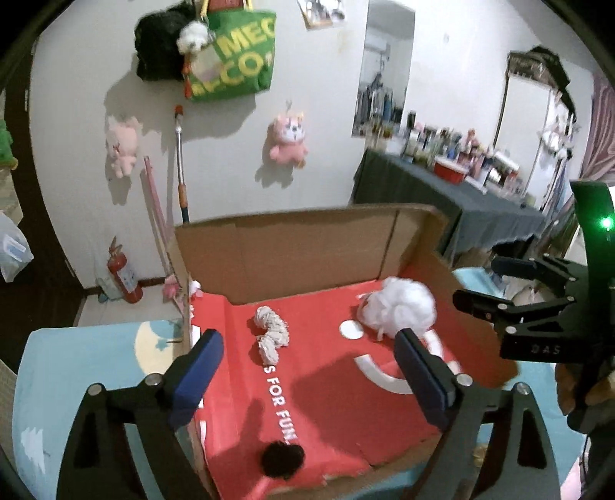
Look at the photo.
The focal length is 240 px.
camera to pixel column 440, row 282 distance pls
320 millimetres
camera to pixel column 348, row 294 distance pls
353 millimetres
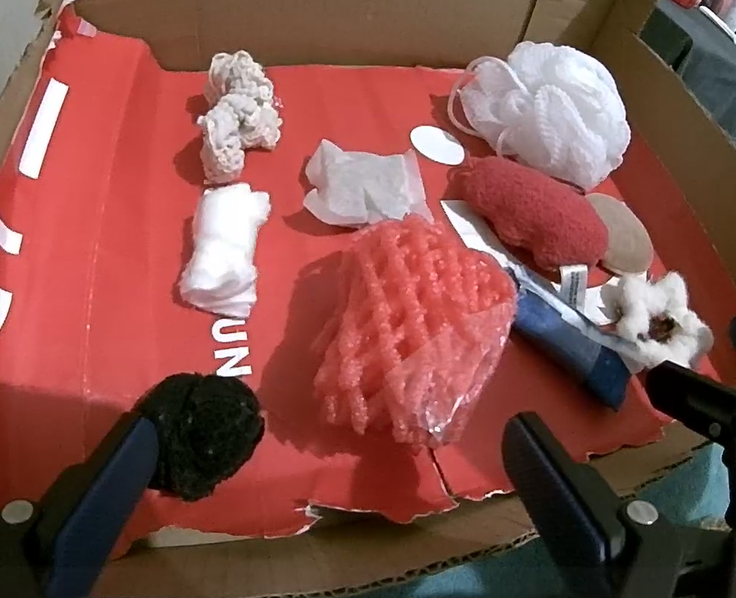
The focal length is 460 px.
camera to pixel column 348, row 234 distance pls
194 millimetres
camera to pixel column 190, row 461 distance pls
111 millimetres
